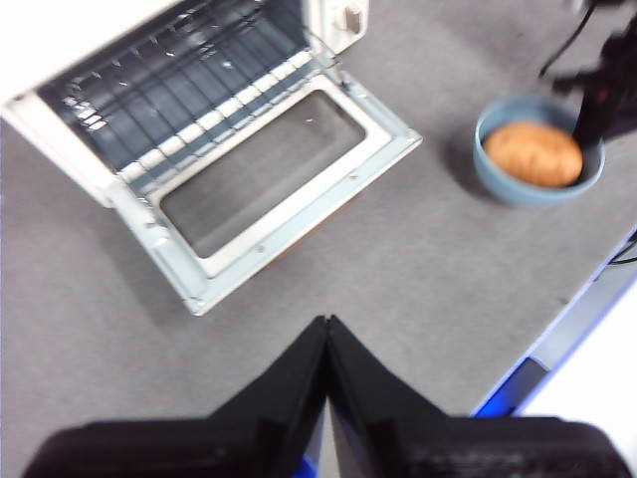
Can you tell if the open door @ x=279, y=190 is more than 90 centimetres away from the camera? No.
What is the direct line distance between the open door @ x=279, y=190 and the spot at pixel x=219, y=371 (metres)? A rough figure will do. ~0.20 metres.
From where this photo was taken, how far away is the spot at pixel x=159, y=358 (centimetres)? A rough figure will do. ~45 centimetres.
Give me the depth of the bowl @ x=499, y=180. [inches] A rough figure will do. ~18 inches.
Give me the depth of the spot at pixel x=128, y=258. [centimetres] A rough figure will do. ~49 centimetres.
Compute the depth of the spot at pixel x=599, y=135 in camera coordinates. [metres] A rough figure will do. ~0.44 metres.
